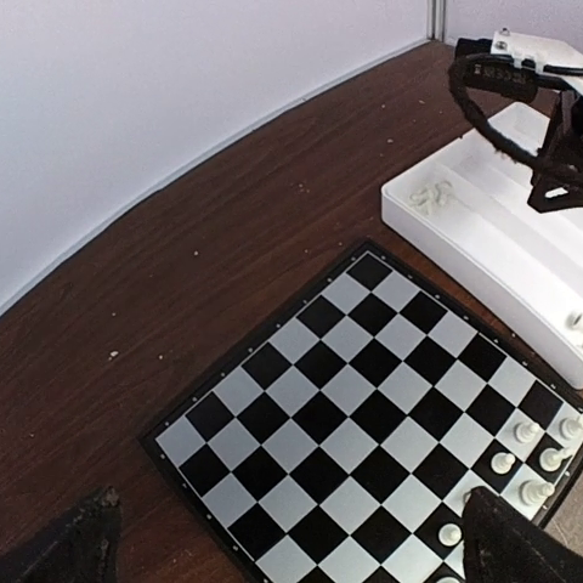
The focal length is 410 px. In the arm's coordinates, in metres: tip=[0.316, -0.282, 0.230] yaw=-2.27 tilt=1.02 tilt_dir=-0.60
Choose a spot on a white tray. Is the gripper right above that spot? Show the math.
White tray: at (541, 270)
Spot straight below the gripper: (336, 532)
Error right in the picture ~ 0.216 m
Error up in the picture ~ 0.216 m
Picture right, in the arm's axes = (cos(yaw), sin(yaw)) = (cos(-2.27), sin(-2.27)) = (-0.644, -0.765)
Picture up, in the arm's axes = (-sin(yaw), cos(yaw)) = (0.765, -0.644)
Move = error right * picture right + error up * picture up = 0.216 * (-0.644, -0.765) + 0.216 * (0.765, -0.644) = (0.026, -0.304) m
Goal = tip + move = (0.316, -0.282) + (0.026, -0.304) = (0.342, -0.586) m
Distance to move = sqrt(0.026**2 + (-0.304)**2) = 0.305 m
Lined up (within 0.02 m)? 0.305 >= 0.02, so no
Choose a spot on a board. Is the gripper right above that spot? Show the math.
Board: at (324, 448)
Spot straight below the gripper: (336, 532)
Error right in the picture ~ -0.008 m
Error up in the picture ~ 0.064 m
Picture right, in the arm's axes = (cos(yaw), sin(yaw)) = (cos(-2.27), sin(-2.27)) = (-0.644, -0.765)
Picture up, in the arm's axes = (-sin(yaw), cos(yaw)) = (0.765, -0.644)
Move = error right * picture right + error up * picture up = -0.008 * (-0.644, -0.765) + 0.064 * (0.765, -0.644) = (0.054, -0.035) m
Goal = tip + move = (0.316, -0.282) + (0.054, -0.035) = (0.370, -0.317) m
Distance to move = sqrt(0.054**2 + (-0.035)**2) = 0.064 m
Lined up (within 0.02 m)? 0.064 >= 0.02, so no
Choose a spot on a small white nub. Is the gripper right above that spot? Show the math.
Small white nub: at (527, 431)
Spot straight below the gripper: (336, 532)
Error right in the picture ~ 0.146 m
Error up in the picture ~ 0.056 m
Picture right, in the arm's axes = (cos(yaw), sin(yaw)) = (cos(-2.27), sin(-2.27)) = (-0.644, -0.765)
Picture up, in the arm's axes = (-sin(yaw), cos(yaw)) = (0.765, -0.644)
Move = error right * picture right + error up * picture up = 0.146 * (-0.644, -0.765) + 0.056 * (0.765, -0.644) = (-0.051, -0.148) m
Goal = tip + move = (0.316, -0.282) + (-0.051, -0.148) = (0.265, -0.430) m
Distance to move = sqrt((-0.051)**2 + (-0.148)**2) = 0.157 m
Lined up (within 0.02 m)? 0.157 >= 0.02, so no
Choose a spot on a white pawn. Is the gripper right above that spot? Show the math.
White pawn: at (533, 491)
Spot straight below the gripper: (336, 532)
Error right in the picture ~ 0.145 m
Error up in the picture ~ 0.012 m
Picture right, in the arm's axes = (cos(yaw), sin(yaw)) = (cos(-2.27), sin(-2.27)) = (-0.644, -0.765)
Picture up, in the arm's axes = (-sin(yaw), cos(yaw)) = (0.765, -0.644)
Move = error right * picture right + error up * picture up = 0.145 * (-0.644, -0.765) + 0.012 * (0.765, -0.644) = (-0.084, -0.119) m
Goal = tip + move = (0.316, -0.282) + (-0.084, -0.119) = (0.232, -0.401) m
Distance to move = sqrt((-0.084)**2 + (-0.119)**2) = 0.146 m
Lined up (within 0.02 m)? 0.146 >= 0.02, so no
